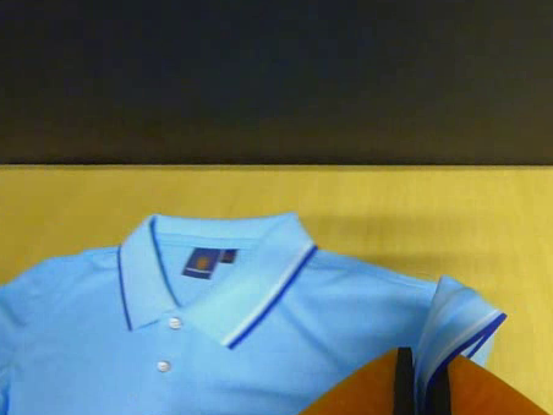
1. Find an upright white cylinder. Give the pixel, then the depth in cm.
I don't see the upright white cylinder anywhere in the frame.
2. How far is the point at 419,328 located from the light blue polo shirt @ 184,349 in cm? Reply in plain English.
The distance is about 15.7 centimetres.
